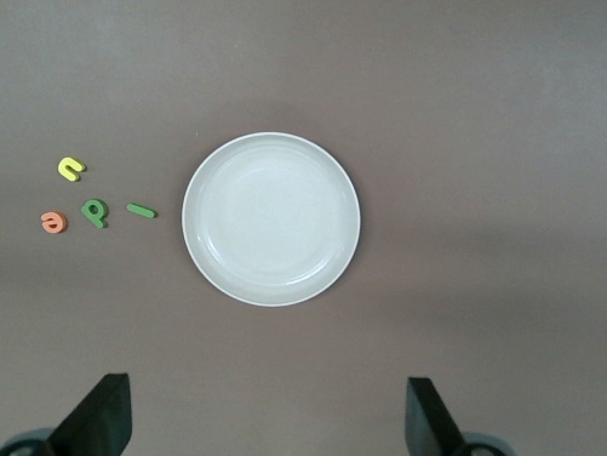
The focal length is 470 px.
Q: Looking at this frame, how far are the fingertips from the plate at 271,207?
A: 38.5 cm from the fingertips.
